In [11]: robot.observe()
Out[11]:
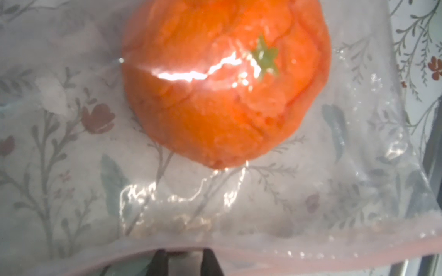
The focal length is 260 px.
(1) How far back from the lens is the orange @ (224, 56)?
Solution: 0.076 m
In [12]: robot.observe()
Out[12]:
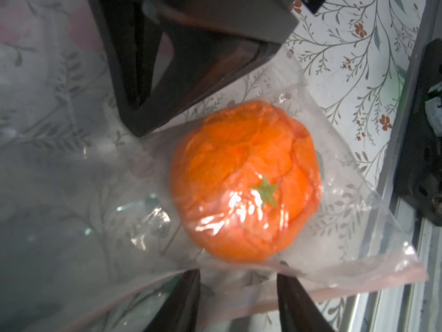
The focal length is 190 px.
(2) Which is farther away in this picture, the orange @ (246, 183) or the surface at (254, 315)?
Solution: the surface at (254, 315)
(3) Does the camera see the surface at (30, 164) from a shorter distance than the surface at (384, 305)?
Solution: yep
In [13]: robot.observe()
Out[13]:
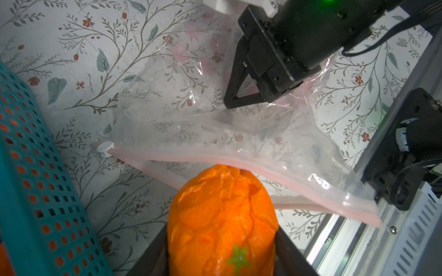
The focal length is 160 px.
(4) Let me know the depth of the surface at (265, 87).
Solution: 0.133 m
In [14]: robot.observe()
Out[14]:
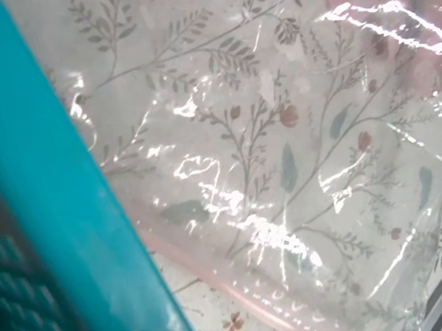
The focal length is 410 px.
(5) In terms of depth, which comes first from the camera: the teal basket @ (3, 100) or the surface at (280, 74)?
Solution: the teal basket @ (3, 100)
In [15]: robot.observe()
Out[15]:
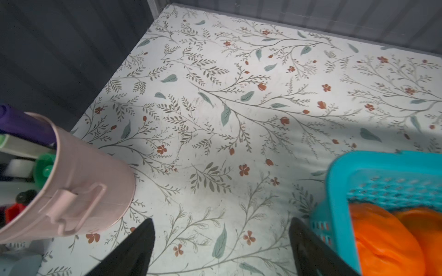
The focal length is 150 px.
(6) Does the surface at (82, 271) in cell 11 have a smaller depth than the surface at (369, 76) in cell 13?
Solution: yep
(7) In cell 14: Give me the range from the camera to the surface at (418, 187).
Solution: 0.265 m
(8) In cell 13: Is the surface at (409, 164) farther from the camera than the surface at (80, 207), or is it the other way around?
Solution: the surface at (409, 164)
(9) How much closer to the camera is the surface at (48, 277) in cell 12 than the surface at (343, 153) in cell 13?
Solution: 0.148 m
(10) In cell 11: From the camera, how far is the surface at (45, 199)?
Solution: 0.086 m
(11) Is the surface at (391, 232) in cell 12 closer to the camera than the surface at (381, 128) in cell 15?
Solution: yep
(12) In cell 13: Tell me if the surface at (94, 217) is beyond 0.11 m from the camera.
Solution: yep
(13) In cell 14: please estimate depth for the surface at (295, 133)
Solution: 0.216 m
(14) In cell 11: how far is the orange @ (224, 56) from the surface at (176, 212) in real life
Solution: 0.061 m
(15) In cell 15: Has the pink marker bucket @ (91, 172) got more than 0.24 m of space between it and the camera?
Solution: nope
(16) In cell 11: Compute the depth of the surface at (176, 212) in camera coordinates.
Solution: 0.105 m
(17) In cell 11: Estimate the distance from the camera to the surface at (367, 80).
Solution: 0.156 m
